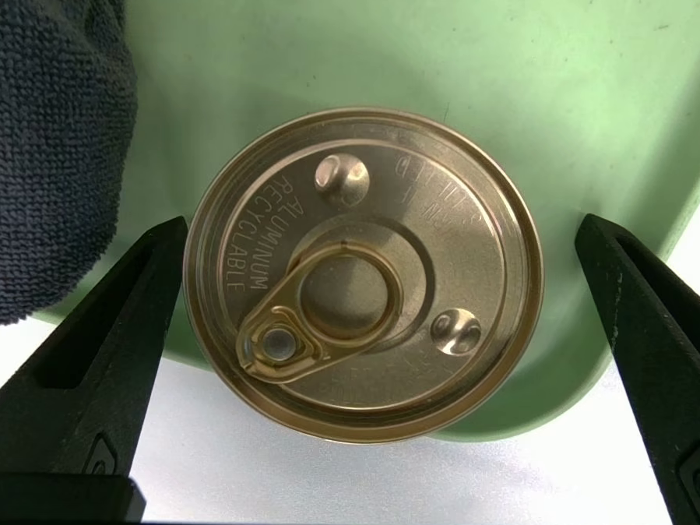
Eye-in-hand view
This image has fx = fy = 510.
How far back from the lens is the point at (332,10)? ~5 inches.
what is distance of the round tin @ (363,274) to the camera ~4 inches.
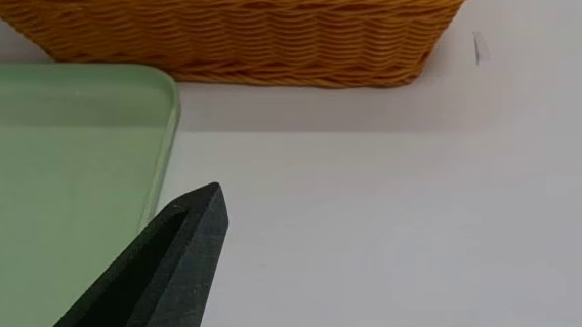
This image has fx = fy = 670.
How far back from the lens is the point at (553,81)? ~16 inches.
what is distance of the point at (528,174) to the camera ~14 inches.
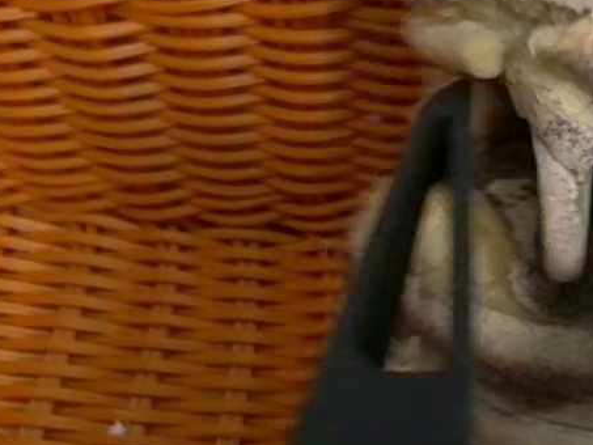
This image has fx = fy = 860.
How far back from the lens is the point at (194,287)? ~10 inches.
what is distance of the point at (377,12) to the camera ~7 inches.
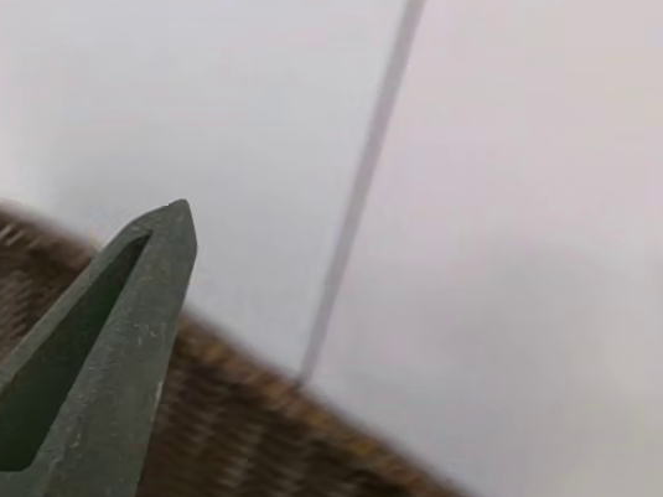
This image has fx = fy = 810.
How far back from the lens is the point at (207,309)? ~14 inches.
what is distance of the point at (29,119) to the camera ~16 inches.
